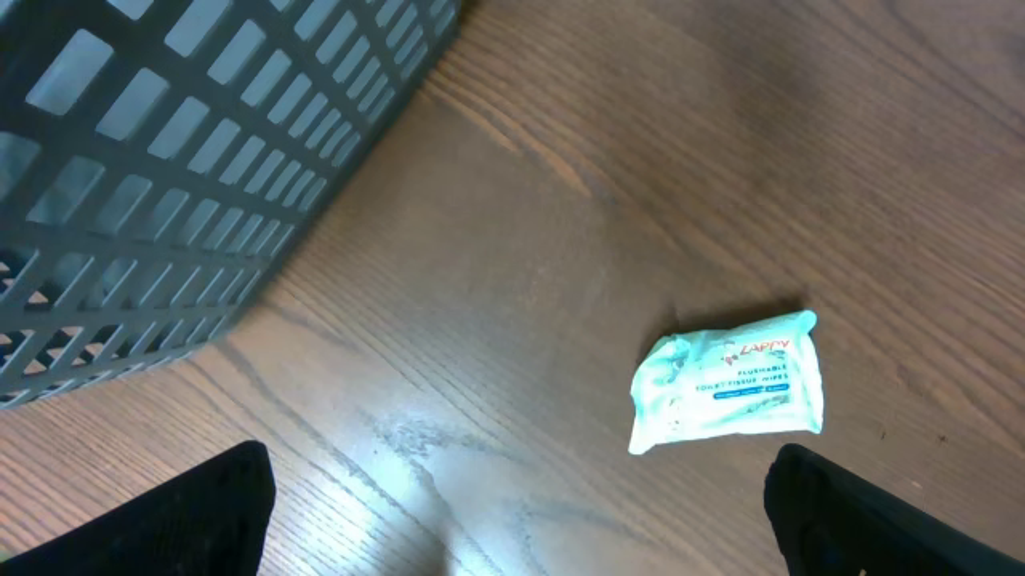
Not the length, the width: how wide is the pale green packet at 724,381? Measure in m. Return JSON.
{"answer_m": 0.064}

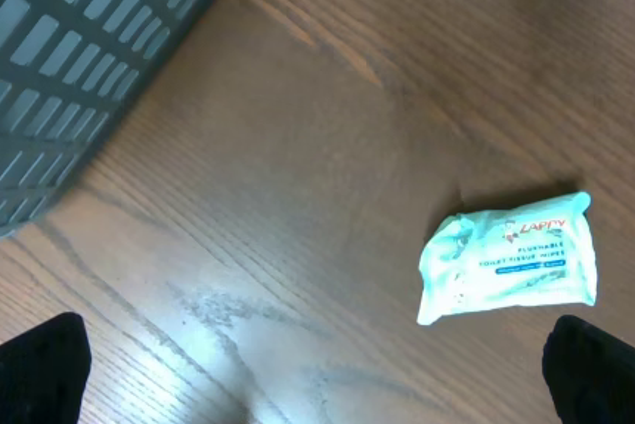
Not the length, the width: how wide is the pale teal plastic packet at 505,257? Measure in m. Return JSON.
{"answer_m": 0.065}

